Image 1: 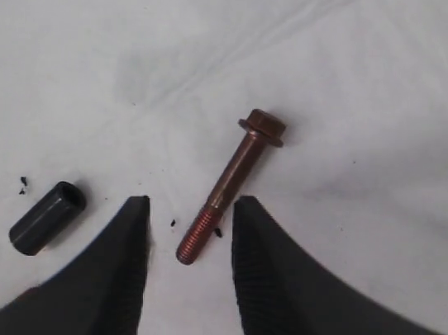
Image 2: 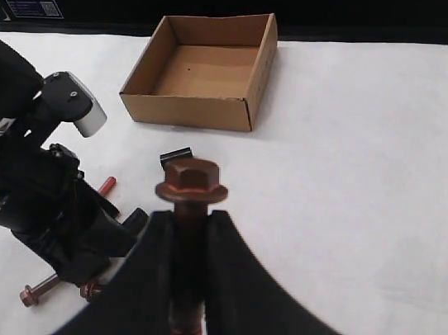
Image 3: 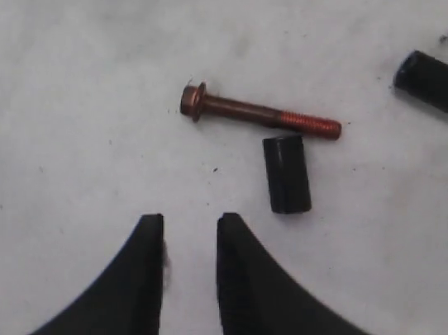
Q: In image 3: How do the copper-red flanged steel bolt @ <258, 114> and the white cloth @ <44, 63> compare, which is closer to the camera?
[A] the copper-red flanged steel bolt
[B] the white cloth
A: A
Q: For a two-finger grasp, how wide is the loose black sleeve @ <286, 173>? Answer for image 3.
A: 18 mm
